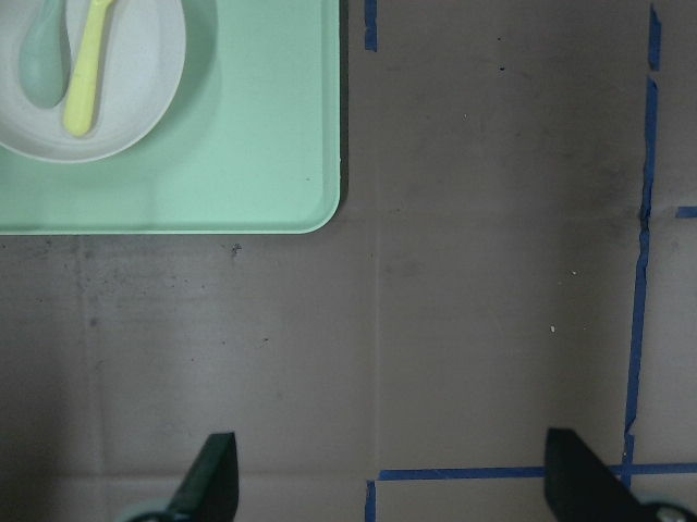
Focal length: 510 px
the round off-white plate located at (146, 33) fingertip range	38.4 centimeters
